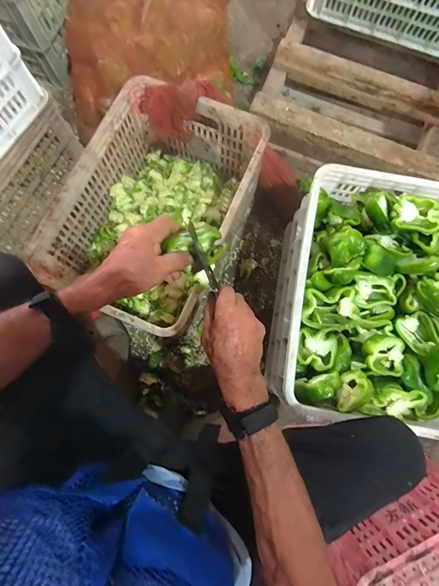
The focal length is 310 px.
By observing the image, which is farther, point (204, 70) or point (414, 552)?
point (204, 70)

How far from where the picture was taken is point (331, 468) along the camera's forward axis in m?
0.442

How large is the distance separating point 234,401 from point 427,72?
1195 mm

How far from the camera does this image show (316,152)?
876mm

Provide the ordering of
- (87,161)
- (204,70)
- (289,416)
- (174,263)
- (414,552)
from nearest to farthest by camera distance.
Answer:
(174,263) → (414,552) → (87,161) → (289,416) → (204,70)

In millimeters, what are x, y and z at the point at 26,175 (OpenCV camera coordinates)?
(-452, -276, 718)

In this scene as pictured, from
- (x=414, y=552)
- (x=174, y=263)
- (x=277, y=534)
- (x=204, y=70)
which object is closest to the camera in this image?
(x=277, y=534)

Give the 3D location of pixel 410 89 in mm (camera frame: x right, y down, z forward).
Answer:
(529, -562, 843)

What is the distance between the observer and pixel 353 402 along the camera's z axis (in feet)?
1.773

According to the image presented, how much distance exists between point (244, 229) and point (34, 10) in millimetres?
788

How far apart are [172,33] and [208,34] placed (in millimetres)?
115

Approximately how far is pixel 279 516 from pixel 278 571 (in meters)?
0.058

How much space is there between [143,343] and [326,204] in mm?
580

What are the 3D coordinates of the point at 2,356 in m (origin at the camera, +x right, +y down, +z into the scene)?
(-0.241, 0.071, 0.340)

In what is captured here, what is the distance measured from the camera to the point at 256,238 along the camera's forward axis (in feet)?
3.012

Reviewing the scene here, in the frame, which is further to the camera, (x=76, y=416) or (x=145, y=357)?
(x=145, y=357)

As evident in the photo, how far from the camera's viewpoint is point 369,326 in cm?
63.9

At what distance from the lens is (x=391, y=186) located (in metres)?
0.665

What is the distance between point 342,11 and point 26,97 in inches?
33.81

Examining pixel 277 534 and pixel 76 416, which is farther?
pixel 76 416

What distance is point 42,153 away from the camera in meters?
0.732

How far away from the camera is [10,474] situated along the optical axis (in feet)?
1.228

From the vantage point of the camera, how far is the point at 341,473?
430 millimetres
